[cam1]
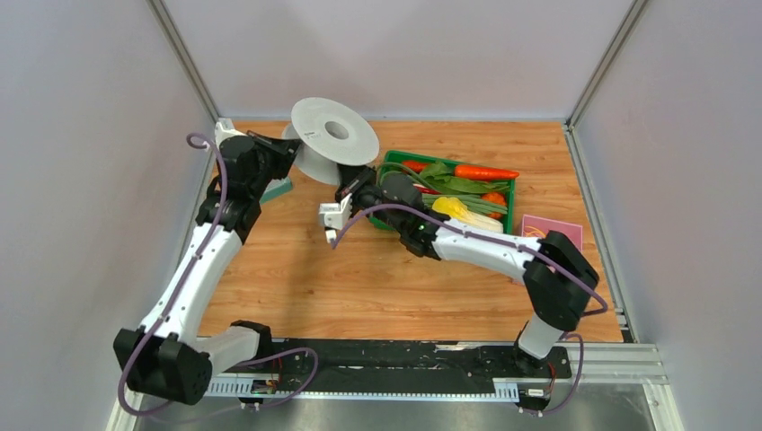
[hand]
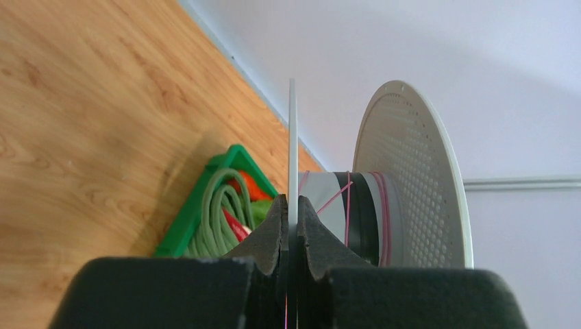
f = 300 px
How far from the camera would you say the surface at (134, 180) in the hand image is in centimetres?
39.8
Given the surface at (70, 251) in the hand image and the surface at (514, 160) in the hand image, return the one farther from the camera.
surface at (514, 160) in the hand image
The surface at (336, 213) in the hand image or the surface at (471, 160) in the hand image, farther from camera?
surface at (471, 160) in the hand image
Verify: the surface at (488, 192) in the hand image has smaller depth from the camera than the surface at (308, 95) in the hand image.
No.
